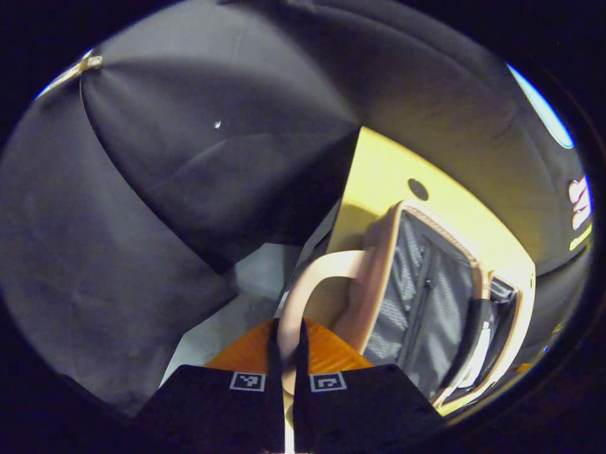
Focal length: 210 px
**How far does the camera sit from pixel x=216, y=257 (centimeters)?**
Approximately 66.0 cm.

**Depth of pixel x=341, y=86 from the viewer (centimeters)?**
Pixel x=341, y=86 sits about 27.3 cm away.

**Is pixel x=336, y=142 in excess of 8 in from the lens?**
yep

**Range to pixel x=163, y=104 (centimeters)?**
Its depth is about 16.4 cm.

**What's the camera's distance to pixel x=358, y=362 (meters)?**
It's about 0.076 m away.

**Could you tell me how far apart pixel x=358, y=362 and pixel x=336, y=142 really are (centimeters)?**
Best guess: 47.4 cm.

